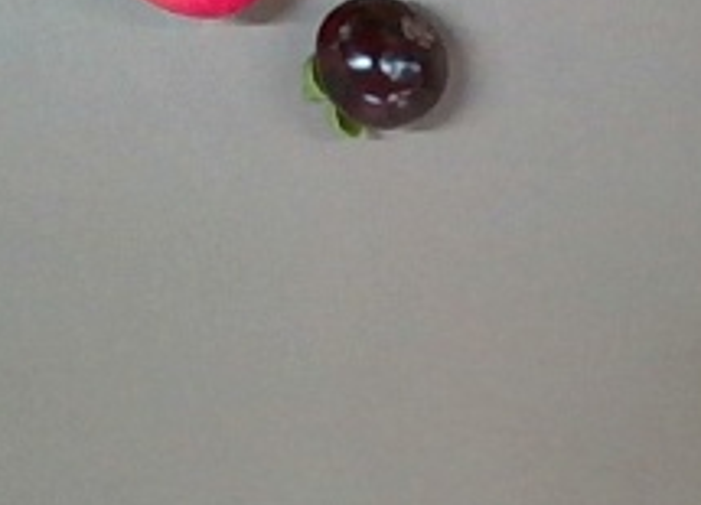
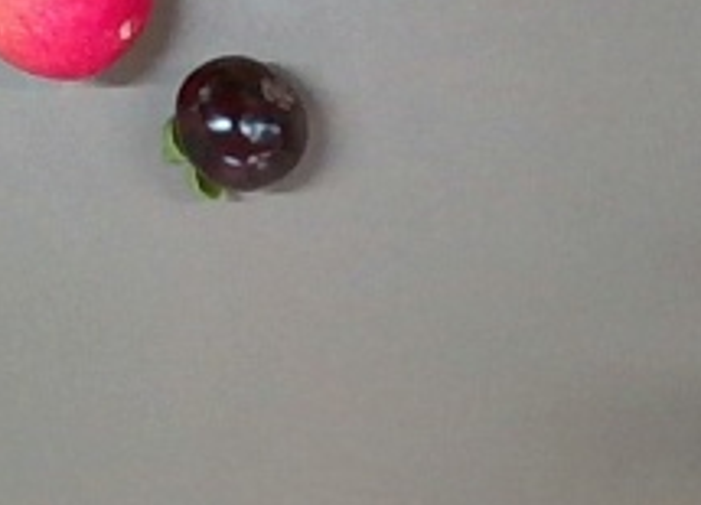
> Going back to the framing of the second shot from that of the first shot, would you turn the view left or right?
right
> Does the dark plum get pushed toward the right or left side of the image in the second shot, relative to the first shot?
left
